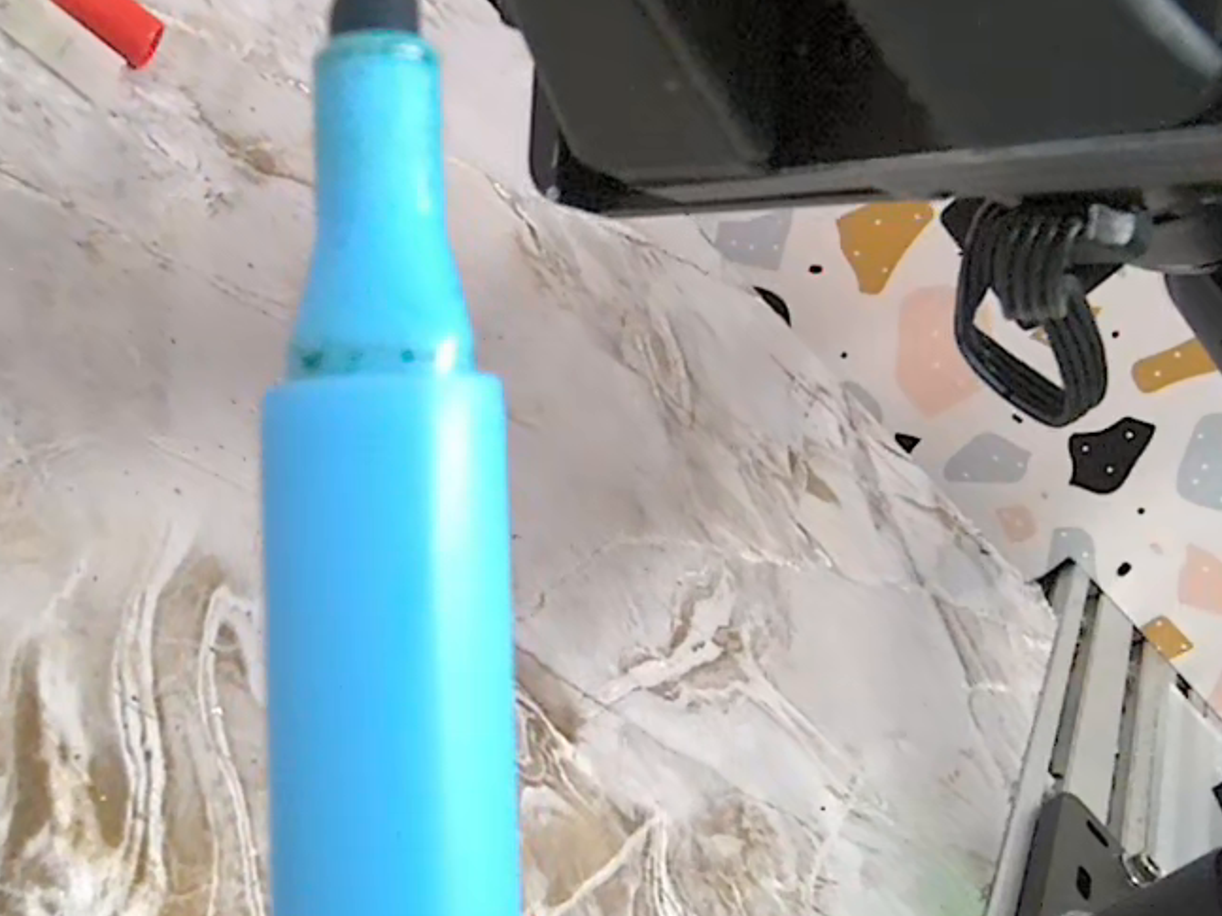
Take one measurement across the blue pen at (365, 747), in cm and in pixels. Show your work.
Physical size ~ 1.3 cm
Edge pixels: (271, 749), (517, 745)
Size in the image = sqrt((517 - 271)**2 + (749 - 745)**2) = 246 px
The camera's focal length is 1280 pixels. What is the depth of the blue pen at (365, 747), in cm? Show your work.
Distance = focal length * physical size / size in the image = 1280 * 1.3 / 246 = 6.8 cm
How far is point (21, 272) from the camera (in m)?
0.328
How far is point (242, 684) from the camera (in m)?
0.288
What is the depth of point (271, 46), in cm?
48.6
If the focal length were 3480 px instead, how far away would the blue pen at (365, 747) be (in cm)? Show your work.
Distance = focal length * physical size / size in the image = 3480 * 1.3 / 246 = 18.4 cm
